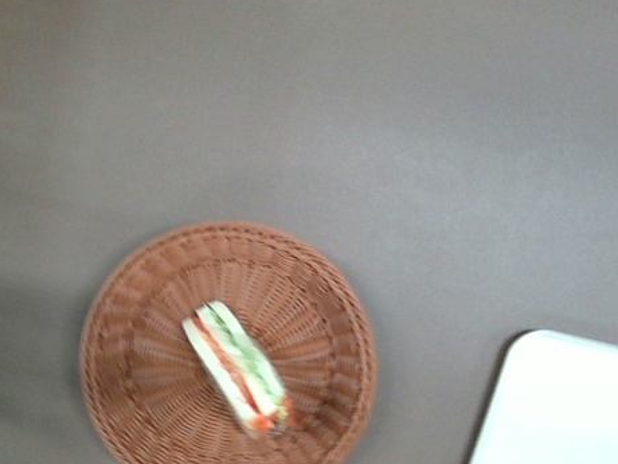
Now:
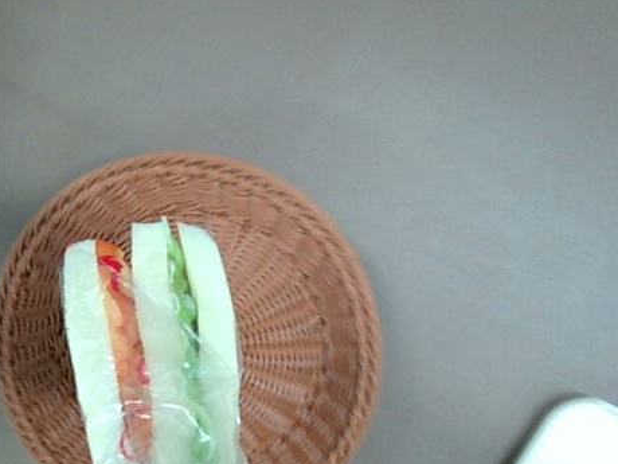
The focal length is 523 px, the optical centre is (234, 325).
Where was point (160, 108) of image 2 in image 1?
[168, 193]
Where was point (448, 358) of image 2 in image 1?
[423, 325]
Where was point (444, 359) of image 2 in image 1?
[420, 327]
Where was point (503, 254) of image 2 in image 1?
[442, 240]
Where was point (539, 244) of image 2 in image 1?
[466, 226]
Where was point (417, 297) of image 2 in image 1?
[388, 286]
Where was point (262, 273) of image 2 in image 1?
[271, 295]
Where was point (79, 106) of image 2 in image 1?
[108, 206]
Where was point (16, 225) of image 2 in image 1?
[78, 303]
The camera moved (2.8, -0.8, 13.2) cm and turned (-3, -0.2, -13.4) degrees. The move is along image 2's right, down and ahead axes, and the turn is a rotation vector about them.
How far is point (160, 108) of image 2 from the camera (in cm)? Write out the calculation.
Match in image 1: (168, 193)
Lens distortion: small
With the camera's turn undone = (168, 193) rotated by (3, 0.2, 13.4) degrees = (205, 152)
Shift in x = 205 − 160 = 45 px
Pixels from centre = 205 − 234 = -29 px
Depth = (focal length × move right − pixels from centre × move ahead) / shift = (523 × 2.8 − (-29) × 13.2) / 45 = (1464.4 − (-382.8)) / 45 = 1847.2 / 45 = 41.0 cm
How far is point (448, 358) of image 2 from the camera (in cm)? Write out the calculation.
Match in image 1: (423, 325)
Lens distortion: small
With the camera's turn undone = (423, 325) rotated by (3, 0.2, 13.4) degrees = (423, 342)
Shift in x = 423 − 448 = -25 px
Pixels from centre = 423 − 234 = 189 px
Depth = (focal length × move right − pixels from centre × move ahead) / shift = (523 × 2.8 − 189 × 13.2) / (-25) = (1464.4 − 2494.8) / (-25) = -1030.4 / (-25) = 41.2 cm
